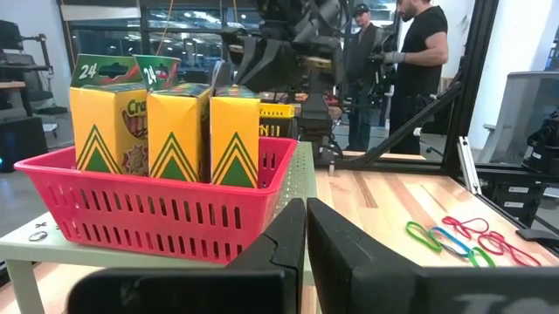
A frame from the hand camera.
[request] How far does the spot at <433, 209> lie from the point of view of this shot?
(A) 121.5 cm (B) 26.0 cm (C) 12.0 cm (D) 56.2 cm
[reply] D
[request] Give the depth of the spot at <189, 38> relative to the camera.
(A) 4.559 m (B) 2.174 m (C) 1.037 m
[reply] A
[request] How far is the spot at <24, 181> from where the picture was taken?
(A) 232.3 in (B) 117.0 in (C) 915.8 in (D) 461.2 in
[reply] B
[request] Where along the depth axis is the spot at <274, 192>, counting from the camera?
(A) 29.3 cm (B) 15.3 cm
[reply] B
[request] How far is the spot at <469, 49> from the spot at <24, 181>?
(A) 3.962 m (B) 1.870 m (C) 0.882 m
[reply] A
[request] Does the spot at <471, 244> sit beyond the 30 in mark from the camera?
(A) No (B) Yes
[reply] A
